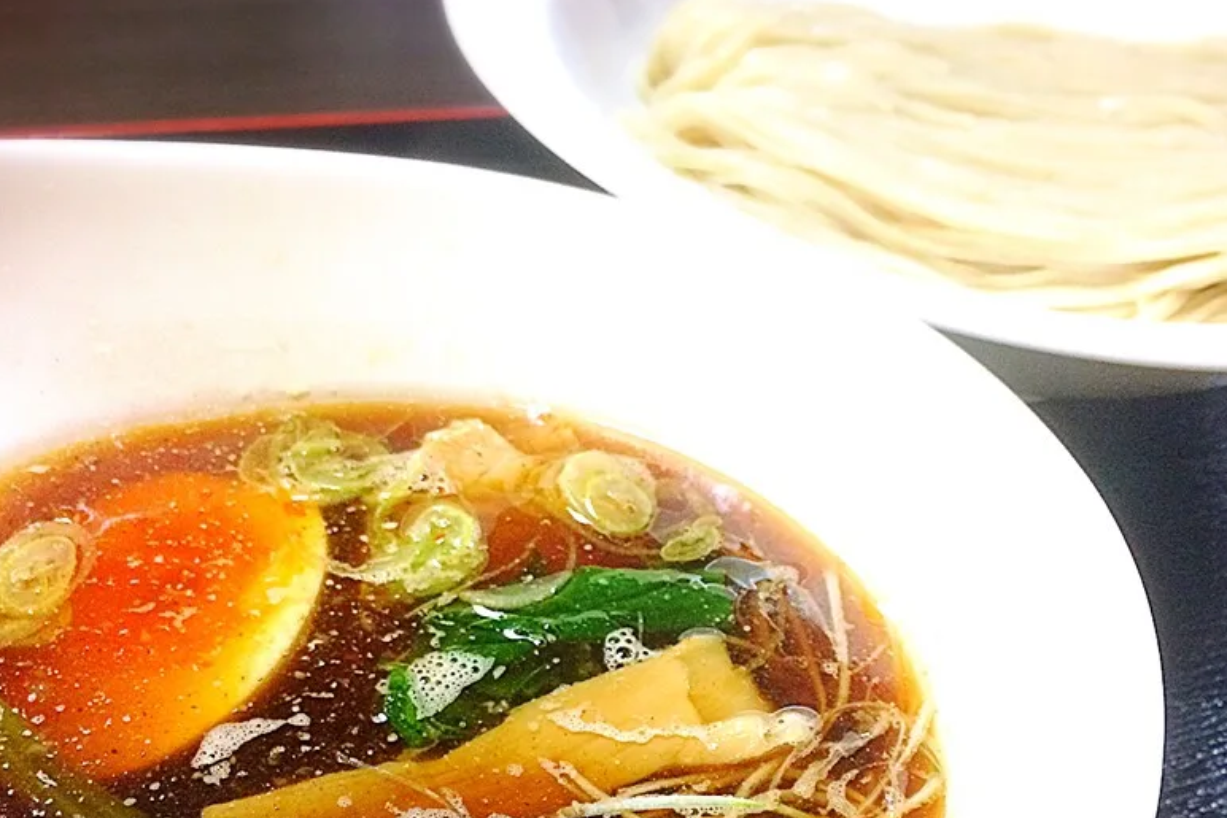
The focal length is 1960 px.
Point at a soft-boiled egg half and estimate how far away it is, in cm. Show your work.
Location: (167, 621)
Edges: (46, 742), (288, 501)
Size in the image = √((288 − 46)² + (742 − 501)²) = 342 px
Actual size ≈ 4.8 cm
Depth = focal length × actual size / size in the image = 1960 × 4.8 / 342 = 27.5 cm
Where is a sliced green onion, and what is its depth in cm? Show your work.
Location: (320, 461)
Edges: (242, 458), (404, 466)
Size in the image = √((404 − 242)² + (466 − 458)²) = 162 px
Actual size ≈ 2.5 cm
Depth = focal length × actual size / size in the image = 1960 × 2.5 / 162 = 30.2 cm
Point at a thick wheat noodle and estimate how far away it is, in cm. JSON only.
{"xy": [1002, 153], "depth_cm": 37.5}
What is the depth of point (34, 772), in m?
0.26
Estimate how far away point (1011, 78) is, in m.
0.40
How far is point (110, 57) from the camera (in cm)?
40.8
